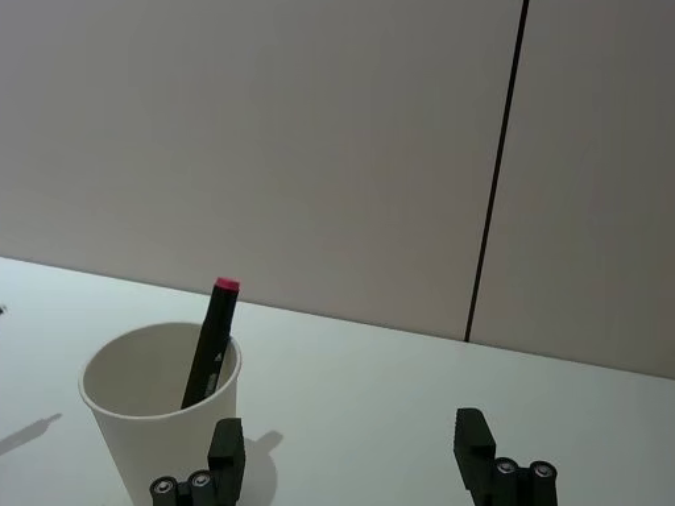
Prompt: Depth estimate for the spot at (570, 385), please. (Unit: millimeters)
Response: 459

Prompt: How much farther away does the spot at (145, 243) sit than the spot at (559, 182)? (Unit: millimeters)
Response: 145

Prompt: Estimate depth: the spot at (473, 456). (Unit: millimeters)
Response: 155

